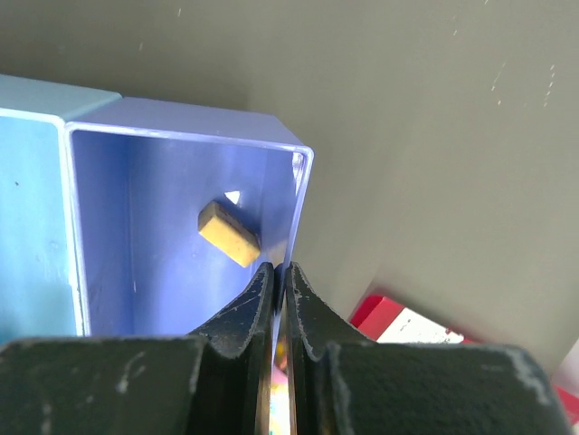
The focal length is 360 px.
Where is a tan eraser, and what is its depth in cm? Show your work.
Pixel: (220, 228)
Endpoints: (201, 211), (254, 259)
Apparent size = √((254 − 201)² + (259 − 211)²) = 72 px
Physical size ≈ 3.9 cm
Depth = focal length × physical size / apparent size = 360 × 3.9 / 72 = 19.5 cm
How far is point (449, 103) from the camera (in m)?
0.25
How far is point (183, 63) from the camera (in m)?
0.20
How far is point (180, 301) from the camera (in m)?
0.22
